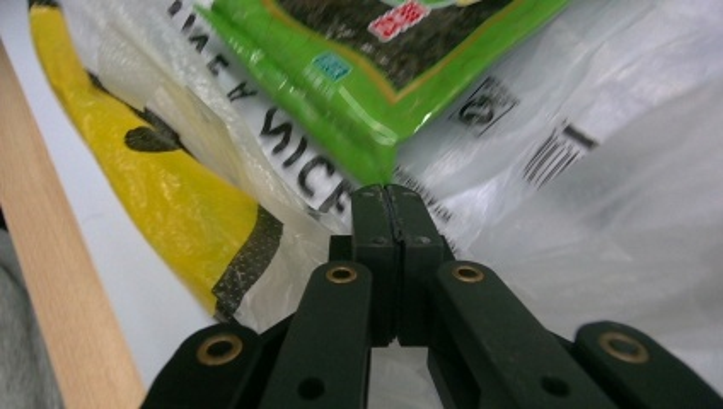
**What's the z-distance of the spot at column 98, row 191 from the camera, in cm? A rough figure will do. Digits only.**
15

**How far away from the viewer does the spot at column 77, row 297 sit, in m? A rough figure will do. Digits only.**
0.15

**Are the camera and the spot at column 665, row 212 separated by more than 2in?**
yes

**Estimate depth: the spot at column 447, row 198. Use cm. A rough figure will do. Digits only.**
12

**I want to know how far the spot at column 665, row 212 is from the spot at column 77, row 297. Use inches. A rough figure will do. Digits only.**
8

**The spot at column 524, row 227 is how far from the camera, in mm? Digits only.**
111

